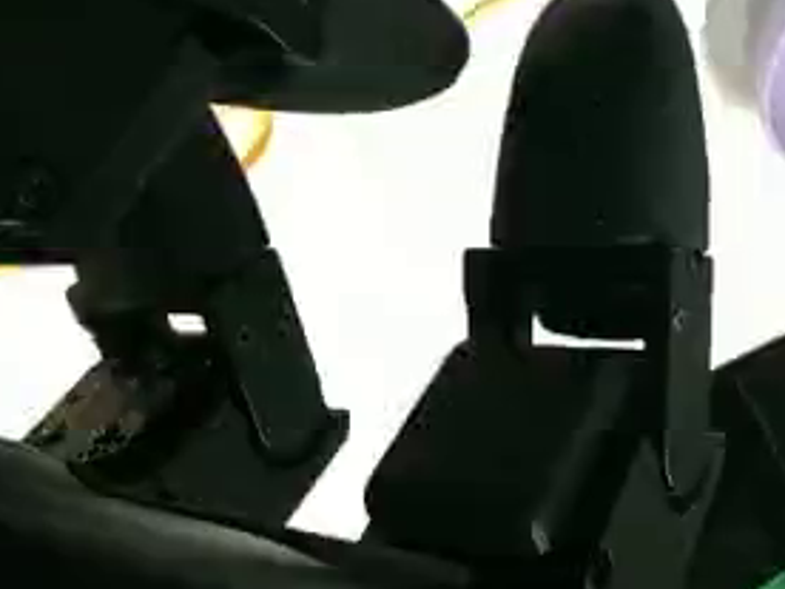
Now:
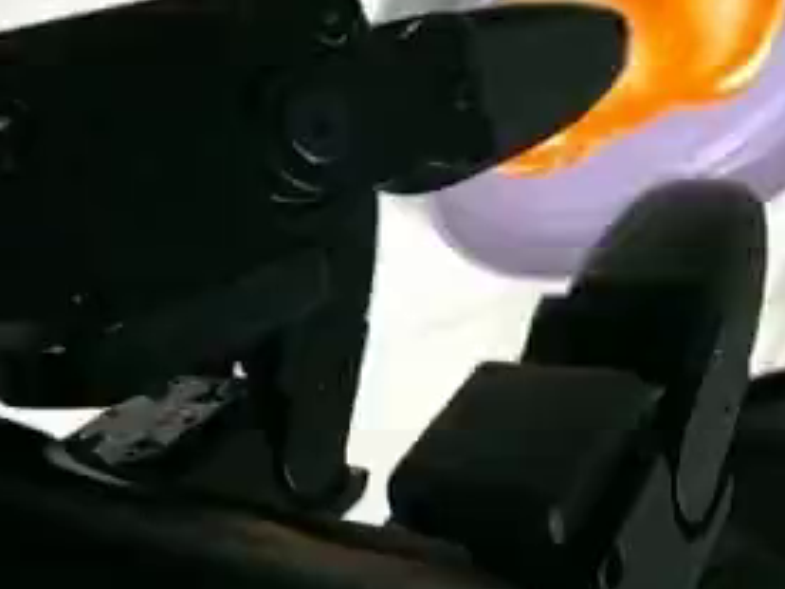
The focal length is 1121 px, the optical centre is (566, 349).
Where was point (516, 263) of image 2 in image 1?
out of view
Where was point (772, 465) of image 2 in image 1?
out of view
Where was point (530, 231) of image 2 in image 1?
out of view
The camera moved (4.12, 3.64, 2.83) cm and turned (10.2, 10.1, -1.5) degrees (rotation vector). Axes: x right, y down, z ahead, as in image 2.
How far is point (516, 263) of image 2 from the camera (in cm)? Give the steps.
Match in image 1: out of view, so can't triangulate
Depth ≈ 38.4 cm
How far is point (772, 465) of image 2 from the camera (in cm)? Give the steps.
Match in image 1: out of view, so can't triangulate
Depth ≈ 95.2 cm
